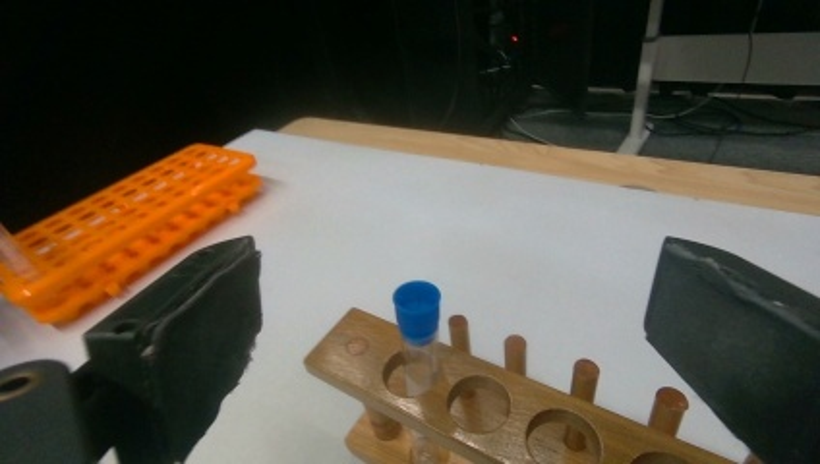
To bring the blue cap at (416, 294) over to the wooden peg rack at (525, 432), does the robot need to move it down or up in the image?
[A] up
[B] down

B

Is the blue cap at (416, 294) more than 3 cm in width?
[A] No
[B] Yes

A

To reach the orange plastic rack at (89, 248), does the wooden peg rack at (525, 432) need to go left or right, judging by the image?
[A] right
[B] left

B

